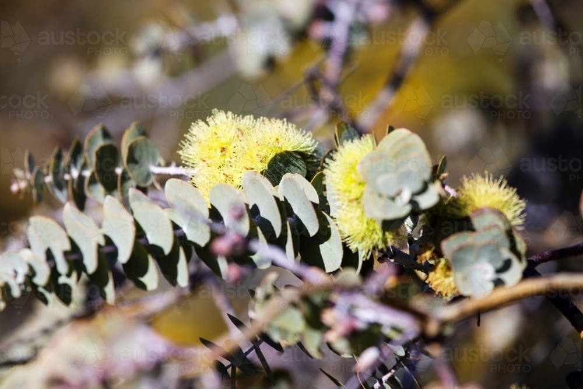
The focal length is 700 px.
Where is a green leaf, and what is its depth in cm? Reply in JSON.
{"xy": [83, 235], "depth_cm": 31.5}
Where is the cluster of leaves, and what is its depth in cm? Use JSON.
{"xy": [93, 168], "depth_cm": 36.7}
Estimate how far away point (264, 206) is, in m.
0.29
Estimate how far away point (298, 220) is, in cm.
29.8
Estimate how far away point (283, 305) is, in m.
0.25
